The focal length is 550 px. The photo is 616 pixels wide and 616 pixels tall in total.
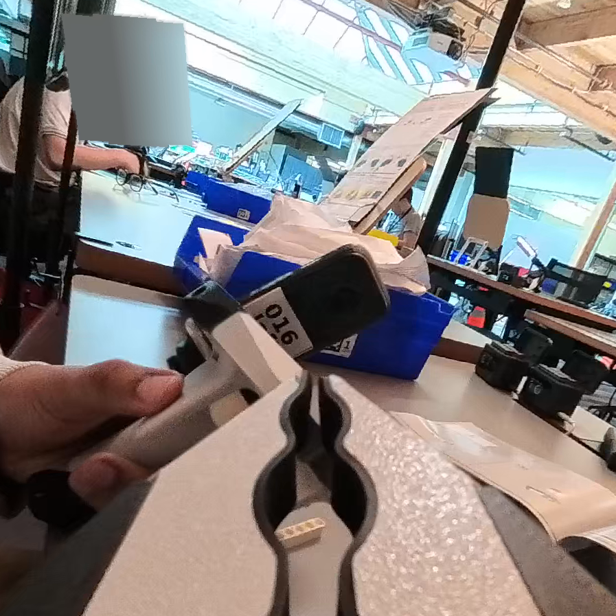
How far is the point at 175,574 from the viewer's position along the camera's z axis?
72mm

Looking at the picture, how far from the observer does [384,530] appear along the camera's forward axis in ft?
0.262

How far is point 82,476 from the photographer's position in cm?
20.1

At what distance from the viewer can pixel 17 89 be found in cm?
206.8

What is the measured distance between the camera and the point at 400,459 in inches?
3.81

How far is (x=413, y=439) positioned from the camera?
0.337 feet

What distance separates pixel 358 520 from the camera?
9.1cm

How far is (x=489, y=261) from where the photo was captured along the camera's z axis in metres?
3.306

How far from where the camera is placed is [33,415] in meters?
0.219

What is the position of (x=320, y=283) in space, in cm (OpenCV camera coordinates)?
(0.7, -0.9, 30.4)
